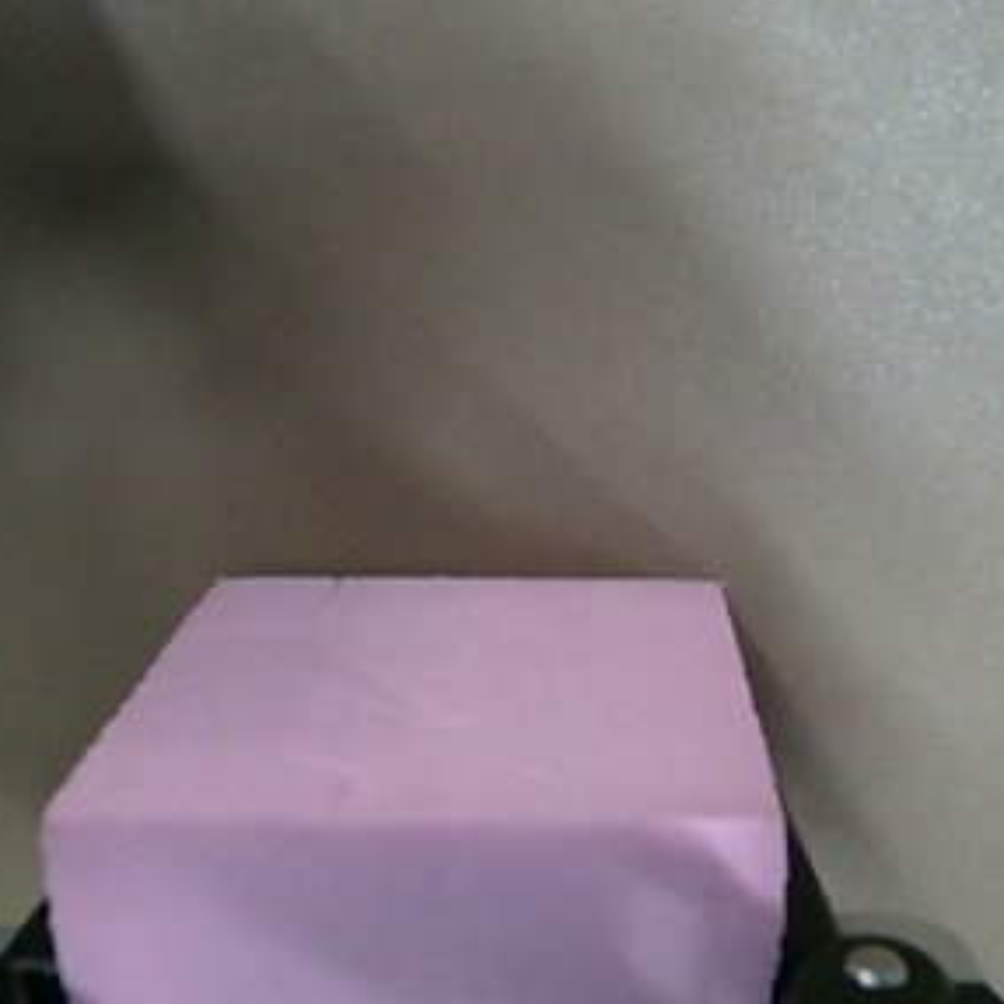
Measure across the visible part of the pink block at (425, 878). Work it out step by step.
Real size ≈ 5.9 cm
Opposite edges: (47, 878), (781, 878)
Size in the image = 781 - 47 = 734 px
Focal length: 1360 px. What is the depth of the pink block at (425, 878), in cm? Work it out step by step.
Depth = focal length × real size / size in the image = 1360 × 5.9 / 734 = 10.9 cm
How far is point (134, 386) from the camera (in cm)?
16.5
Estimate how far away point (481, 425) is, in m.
0.16
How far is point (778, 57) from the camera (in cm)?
15.4
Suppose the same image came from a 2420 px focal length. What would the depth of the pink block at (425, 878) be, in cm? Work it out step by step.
Depth = focal length × real size / size in the image = 2420 × 5.9 / 734 = 19.5 cm
